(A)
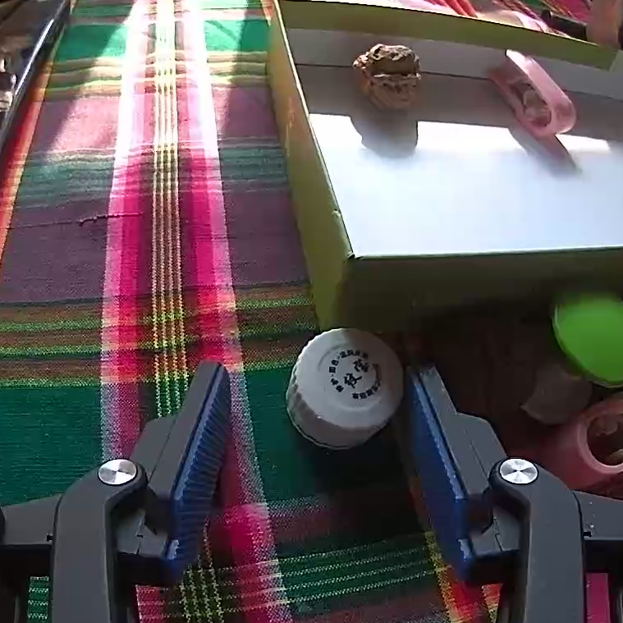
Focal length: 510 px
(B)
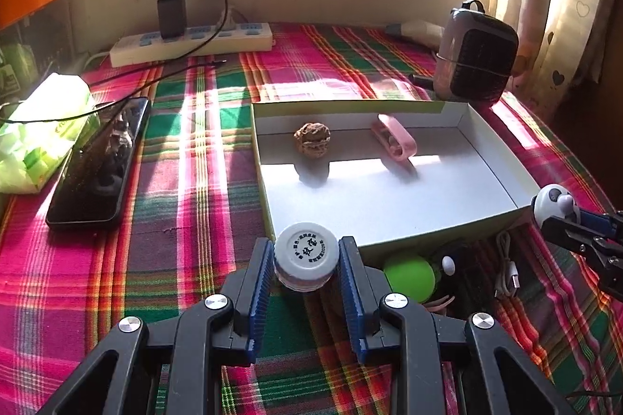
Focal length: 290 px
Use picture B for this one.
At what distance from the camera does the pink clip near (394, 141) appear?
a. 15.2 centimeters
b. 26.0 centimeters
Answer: b
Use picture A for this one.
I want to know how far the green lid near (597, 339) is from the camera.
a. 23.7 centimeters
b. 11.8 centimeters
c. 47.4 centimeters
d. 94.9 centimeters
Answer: b
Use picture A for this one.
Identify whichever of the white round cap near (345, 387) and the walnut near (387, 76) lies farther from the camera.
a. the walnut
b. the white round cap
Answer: a
